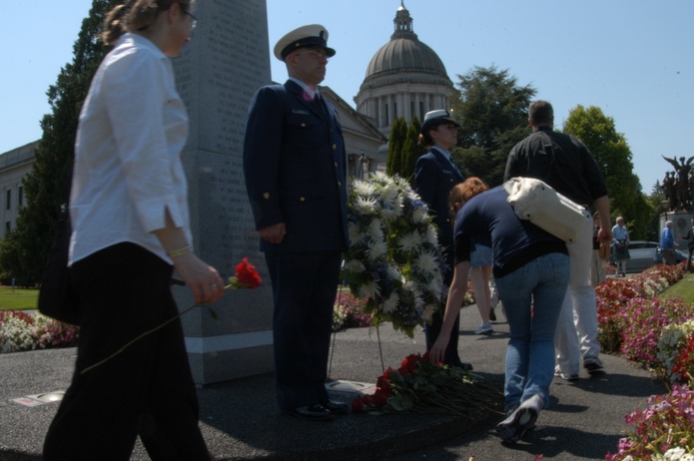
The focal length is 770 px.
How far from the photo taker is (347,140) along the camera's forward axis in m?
71.1

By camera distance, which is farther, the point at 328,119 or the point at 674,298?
the point at 674,298

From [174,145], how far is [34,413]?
2783 mm

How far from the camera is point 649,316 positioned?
7188mm

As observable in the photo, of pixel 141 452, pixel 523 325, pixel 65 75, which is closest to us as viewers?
pixel 141 452

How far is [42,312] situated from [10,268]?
44.6 meters

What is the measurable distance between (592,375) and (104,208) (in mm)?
5075

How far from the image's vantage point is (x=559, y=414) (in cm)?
502

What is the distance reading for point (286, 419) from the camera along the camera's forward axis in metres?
4.40

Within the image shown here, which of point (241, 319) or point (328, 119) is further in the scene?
point (241, 319)

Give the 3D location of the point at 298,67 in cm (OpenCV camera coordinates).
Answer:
(-31, -103, 491)

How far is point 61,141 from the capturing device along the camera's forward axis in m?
36.7

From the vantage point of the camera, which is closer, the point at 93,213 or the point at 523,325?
the point at 93,213

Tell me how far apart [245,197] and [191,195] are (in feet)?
1.69

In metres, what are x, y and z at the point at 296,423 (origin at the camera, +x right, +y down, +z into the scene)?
(-0.29, 1.08, 4.32)

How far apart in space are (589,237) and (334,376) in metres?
2.38

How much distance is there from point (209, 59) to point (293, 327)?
2.40 meters

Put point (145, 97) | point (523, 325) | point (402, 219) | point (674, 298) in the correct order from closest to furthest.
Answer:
point (145, 97), point (523, 325), point (402, 219), point (674, 298)

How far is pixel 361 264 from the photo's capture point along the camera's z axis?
17.2 ft

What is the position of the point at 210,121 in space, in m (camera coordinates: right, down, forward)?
(-1.03, -0.82, 5.84)

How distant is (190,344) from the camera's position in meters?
5.62

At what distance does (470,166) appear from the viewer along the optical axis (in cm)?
5618

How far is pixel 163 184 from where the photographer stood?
235 centimetres
